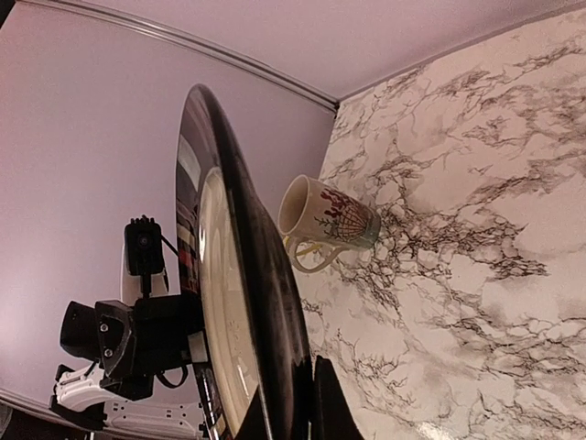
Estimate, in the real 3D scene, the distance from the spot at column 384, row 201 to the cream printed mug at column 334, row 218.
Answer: 10.4 centimeters.
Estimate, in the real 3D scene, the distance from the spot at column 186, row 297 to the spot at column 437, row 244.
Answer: 29.7 centimeters.
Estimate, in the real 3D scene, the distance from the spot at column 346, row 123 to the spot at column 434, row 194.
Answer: 35.3 centimeters.
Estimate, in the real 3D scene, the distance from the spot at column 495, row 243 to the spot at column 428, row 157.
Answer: 17.7 centimeters.
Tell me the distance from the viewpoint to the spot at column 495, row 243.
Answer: 28.4 centimeters.
